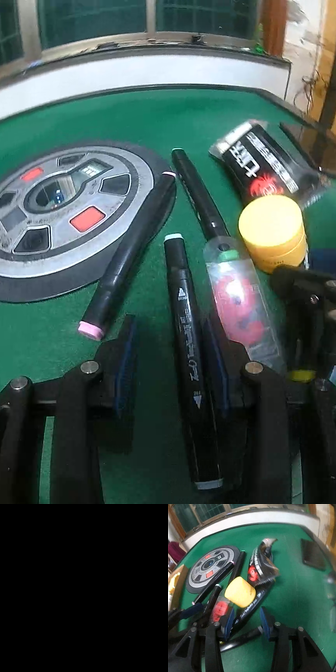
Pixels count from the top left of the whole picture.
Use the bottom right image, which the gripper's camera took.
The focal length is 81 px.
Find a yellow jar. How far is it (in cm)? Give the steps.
Position in the image: (240, 592)
Edges: (229, 584), (252, 601)
Apparent size = √((252 - 229)² + (601 - 584)²) = 29 px
Real size ≈ 4.4 cm
Depth = focal length · real size / apparent size = 81 · 4.4 / 29 = 12.3 cm
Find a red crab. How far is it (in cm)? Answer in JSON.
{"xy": [261, 564], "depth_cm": 11.4}
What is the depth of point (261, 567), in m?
0.114
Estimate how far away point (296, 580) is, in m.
0.140
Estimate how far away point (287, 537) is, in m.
0.236
